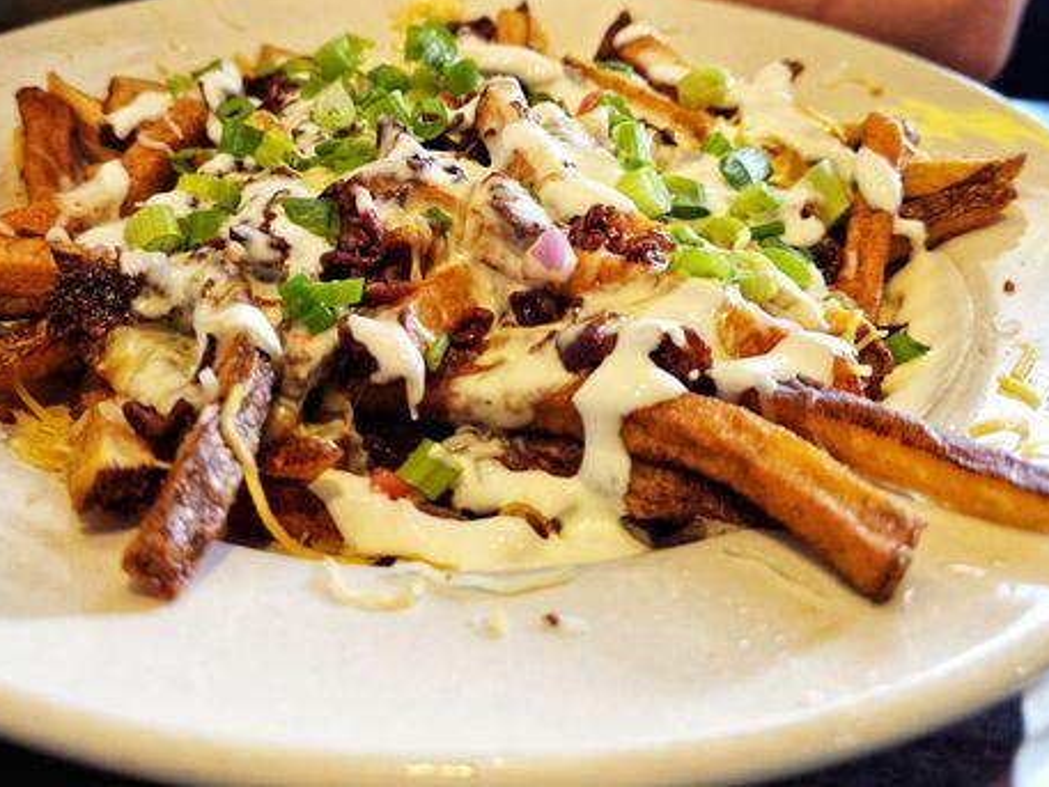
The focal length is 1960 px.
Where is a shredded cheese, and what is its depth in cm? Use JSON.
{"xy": [375, 597], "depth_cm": 36.7}
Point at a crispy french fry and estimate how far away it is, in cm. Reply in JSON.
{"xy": [203, 476], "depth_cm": 37.6}
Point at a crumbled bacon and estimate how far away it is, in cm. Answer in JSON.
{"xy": [620, 237], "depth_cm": 44.8}
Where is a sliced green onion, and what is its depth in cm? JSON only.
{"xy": [320, 301], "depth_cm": 42.4}
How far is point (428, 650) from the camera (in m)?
0.355
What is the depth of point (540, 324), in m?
0.437
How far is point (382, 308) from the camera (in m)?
0.429
